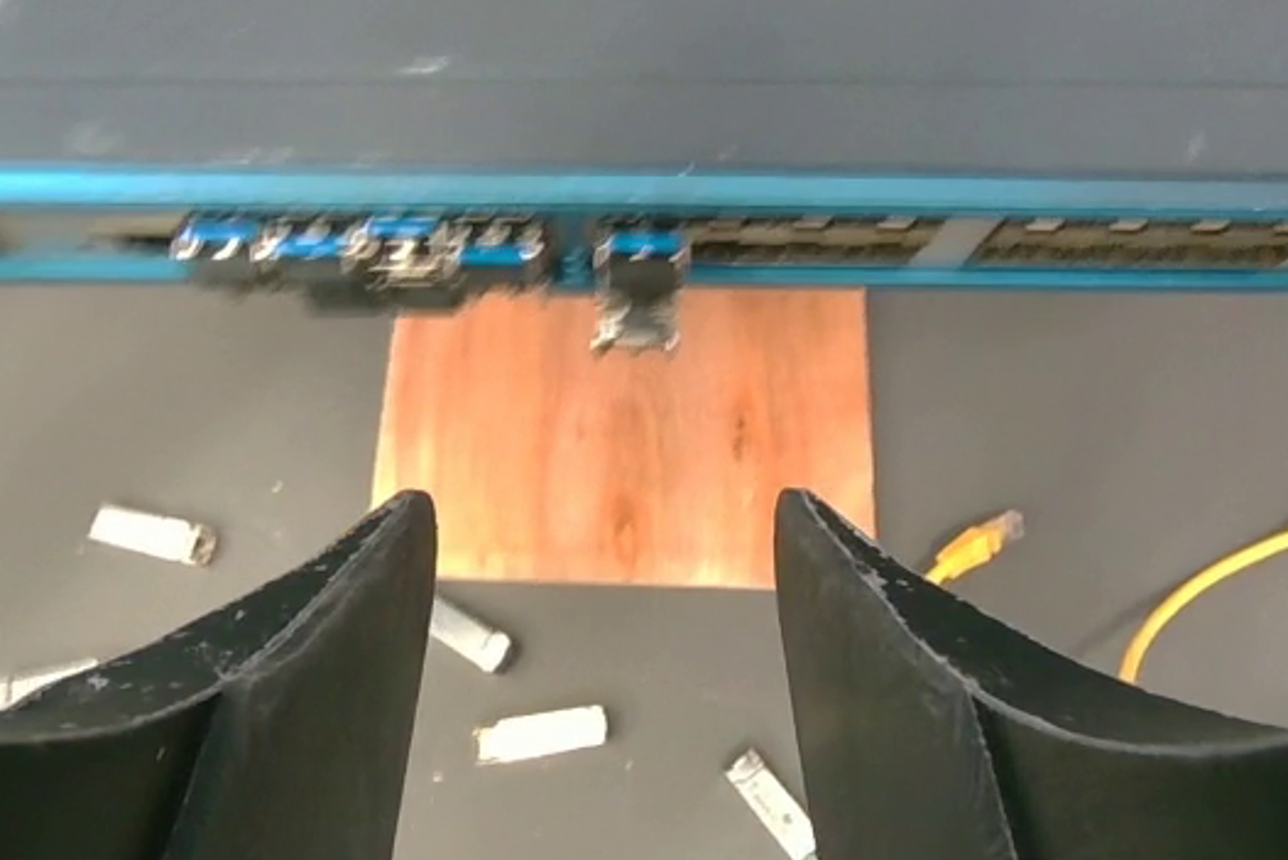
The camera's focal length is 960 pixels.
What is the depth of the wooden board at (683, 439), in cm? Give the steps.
Physical span: about 22.1 cm
Edge pixels: (380, 439), (870, 439)
Span in the image = 870 - 380 = 490 px
Distance = focal length * physical span / span in the image = 960 * 22.1 / 490 = 43.3 cm
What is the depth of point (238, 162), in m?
0.146
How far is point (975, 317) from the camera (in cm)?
45.6
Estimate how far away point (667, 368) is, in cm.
44.3
